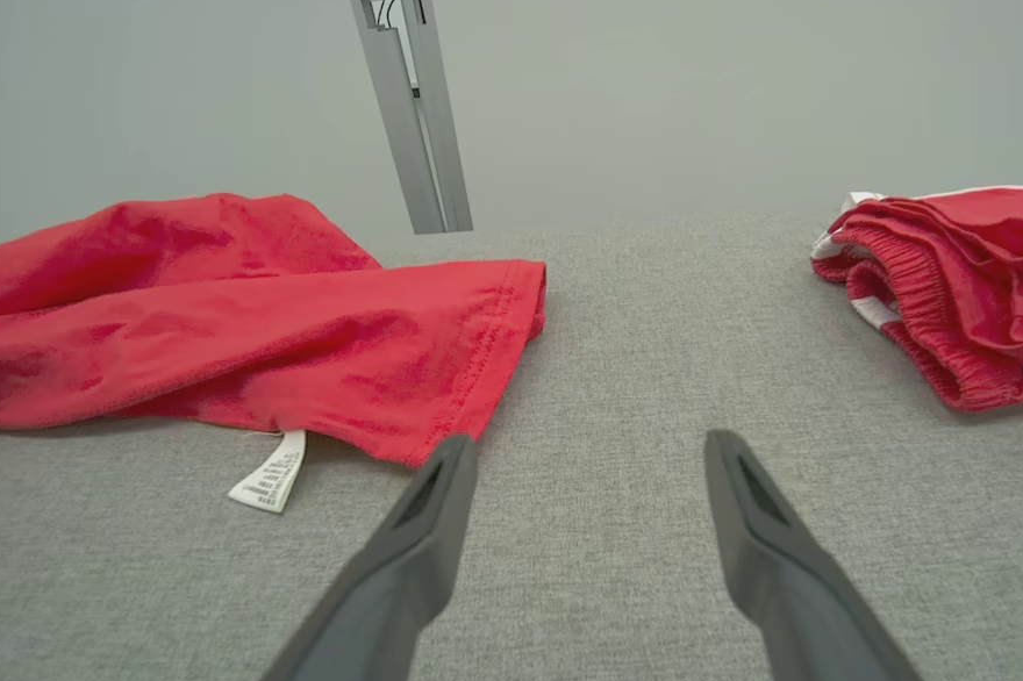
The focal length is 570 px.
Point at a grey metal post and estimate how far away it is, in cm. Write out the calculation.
Position in the image: (401, 105)
Endpoints: (382, 114), (449, 102)
Apparent span = sqrt((449 - 382)**2 + (114 - 102)**2) = 68 px
Physical span ~ 7.6 cm
Distance = focal length * physical span / apparent span = 570 * 7.6 / 68 = 63.7 cm
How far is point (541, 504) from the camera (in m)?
0.194
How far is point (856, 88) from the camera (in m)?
0.601
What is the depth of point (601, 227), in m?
0.390
